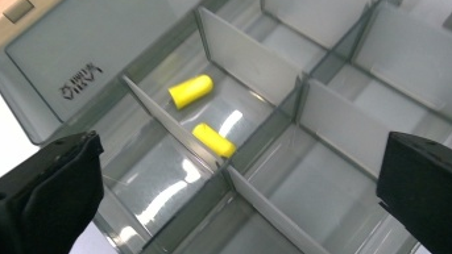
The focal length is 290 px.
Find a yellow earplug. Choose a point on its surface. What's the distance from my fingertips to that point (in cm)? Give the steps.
Where the fingertips would meet: at (246, 145), depth ~ 11.2 cm
Yellow earplug: at (195, 88), depth ~ 15.6 cm
Ahead = object depth - fingertip depth = 15.6 - 11.2 = 4.4 cm
Right of the fingertips ~ -2.4 cm
Down from the fingertips ~ -3.0 cm
Total distance = sqrt(ahead**2 + right**2 + down**2) = sqrt(4.4**2 + (-2.4)**2 + (-3.0)**2) = 5.8 cm
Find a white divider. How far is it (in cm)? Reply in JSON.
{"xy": [438, 66], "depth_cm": 12.4}
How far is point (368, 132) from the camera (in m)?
0.112
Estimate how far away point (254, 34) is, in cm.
17.8
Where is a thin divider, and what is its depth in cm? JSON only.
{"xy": [237, 179], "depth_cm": 10.9}
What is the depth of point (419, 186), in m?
0.069
